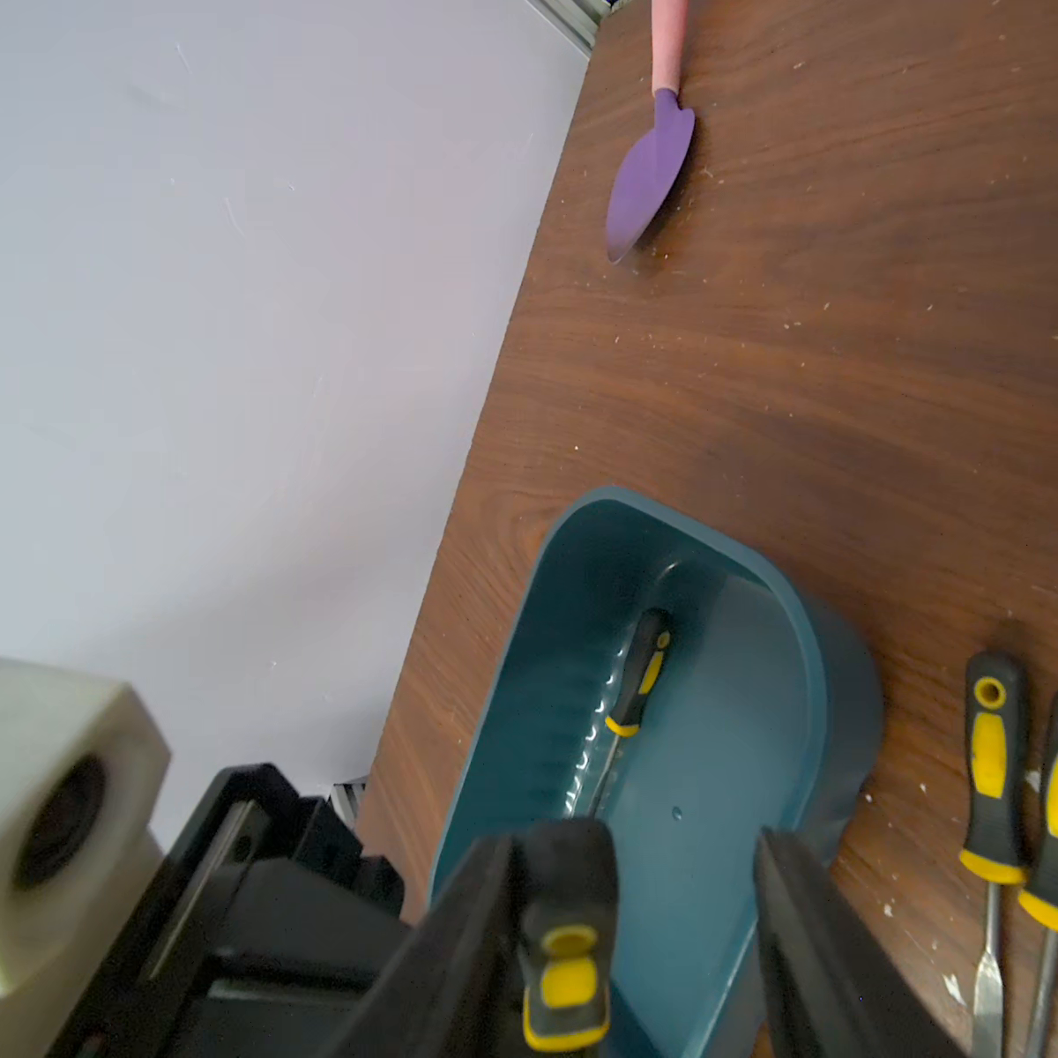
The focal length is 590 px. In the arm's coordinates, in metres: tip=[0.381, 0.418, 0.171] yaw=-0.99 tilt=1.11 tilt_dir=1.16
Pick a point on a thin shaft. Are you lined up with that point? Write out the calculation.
Thin shaft: at (1051, 942)
Where the gripper would land if lowered vertically: (635, 876)
Error right in the picture ≈ 0.013 m
Error up in the picture ≈ -0.025 m
Picture right, in the arm's axes = (cos(yaw), sin(yaw)) = (cos(-0.99), sin(-0.99)) = (0.549, -0.836)
Picture up, in the arm's axes = (-sin(yaw), cos(yaw)) = (0.836, 0.549)
Move = error right × picture right + error up × picture up = 0.013 × (0.549, -0.836) + (-0.025) × (0.836, 0.549) = (-0.014, -0.025) m
New position = tip + move = (0.381, 0.418) + (-0.014, -0.025) = (0.367, 0.393) m
Length of the move = √((-0.014)² + (-0.025)²) = 0.029 m
Lined up (within 0.02 m)? 0.029 ≥ 0.02, so no
